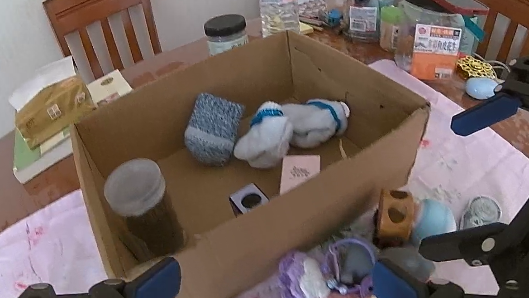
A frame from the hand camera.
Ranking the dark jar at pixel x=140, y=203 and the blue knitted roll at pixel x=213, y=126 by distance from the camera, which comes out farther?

The blue knitted roll

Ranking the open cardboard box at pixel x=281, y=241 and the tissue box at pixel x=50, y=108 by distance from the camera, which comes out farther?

The tissue box

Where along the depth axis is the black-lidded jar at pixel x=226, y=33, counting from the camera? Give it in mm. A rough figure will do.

509mm

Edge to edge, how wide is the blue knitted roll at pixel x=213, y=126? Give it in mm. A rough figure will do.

59mm

